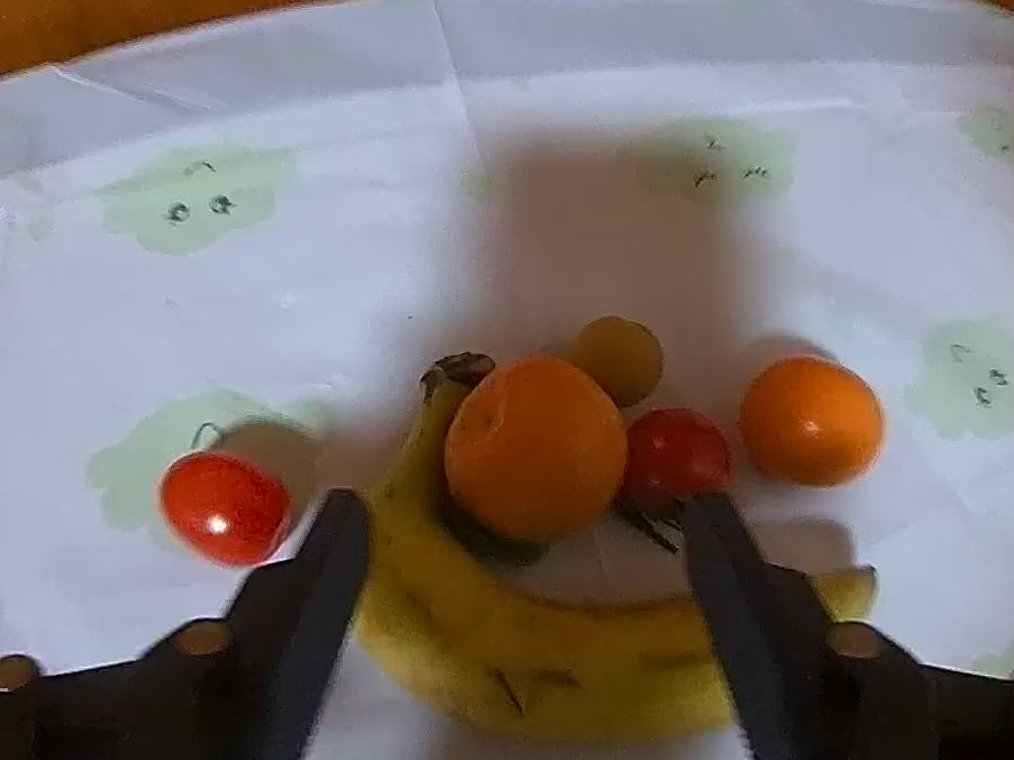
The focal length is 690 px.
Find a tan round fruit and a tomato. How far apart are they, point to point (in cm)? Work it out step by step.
Tan round fruit: at (615, 351), depth: about 17.2 cm
Tomato: at (222, 503), depth: about 13.8 cm
Offset across the image: about 9.5 cm
Depth offset = 17.2 - 13.8 = 3.4 cm
Distance = sqrt(offset across the image^2 + depth offset^2) = sqrt(9.5^2 + 3.4^2) = 10.1 cm
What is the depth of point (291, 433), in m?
0.169
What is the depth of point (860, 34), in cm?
30.1
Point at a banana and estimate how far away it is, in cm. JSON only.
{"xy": [509, 660], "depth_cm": 12.1}
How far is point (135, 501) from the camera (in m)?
0.153
